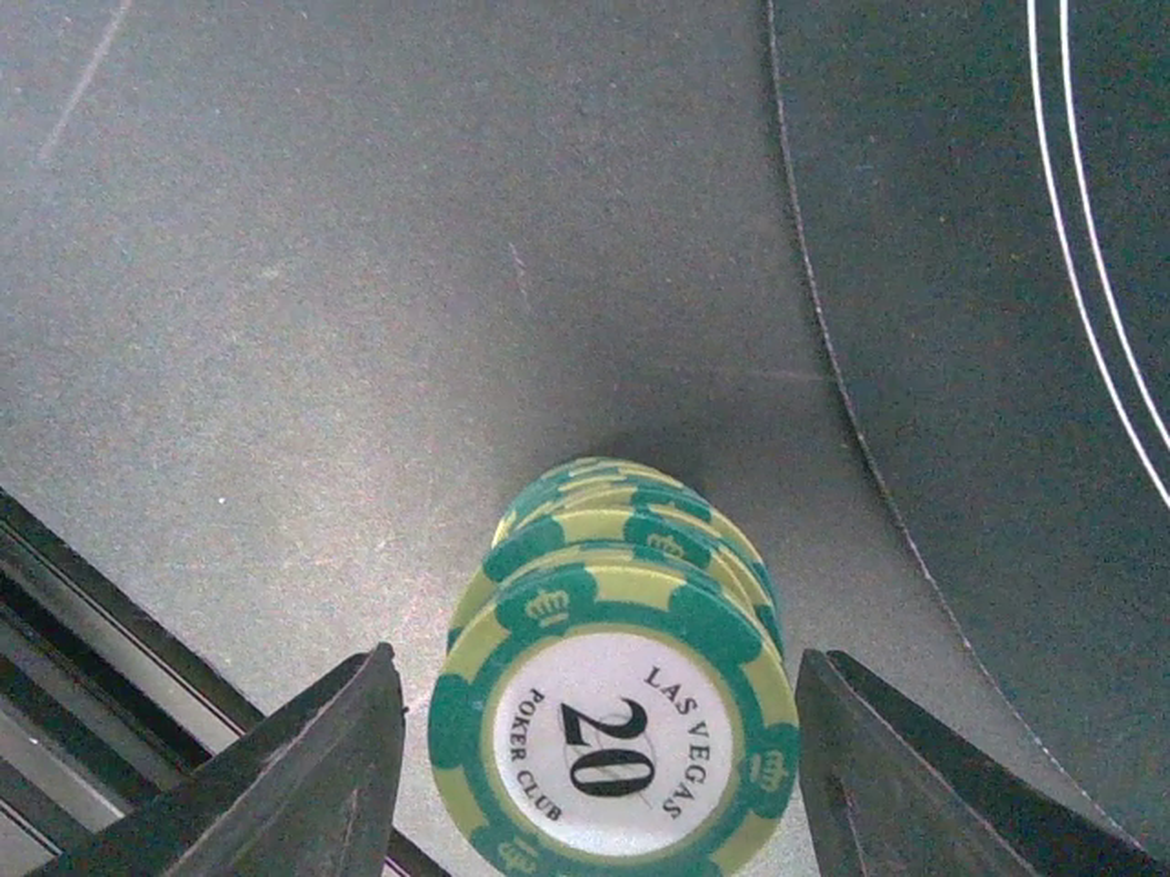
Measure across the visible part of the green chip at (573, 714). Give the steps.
Actual size ≈ 3.8 cm
Edge pixels: (430, 714), (794, 714)
Size in the image = 794 − 430 = 364 px
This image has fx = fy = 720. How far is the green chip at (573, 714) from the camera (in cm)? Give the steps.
Depth = focal length × actual size ÷ size in the image = 720 × 3.8 ÷ 364 = 7.5 cm
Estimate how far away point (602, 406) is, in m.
0.14
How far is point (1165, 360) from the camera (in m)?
0.13
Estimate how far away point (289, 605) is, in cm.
14.8
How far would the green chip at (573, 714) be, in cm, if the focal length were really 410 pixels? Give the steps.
Depth = focal length × actual size ÷ size in the image = 410 × 3.8 ÷ 364 = 4.3 cm
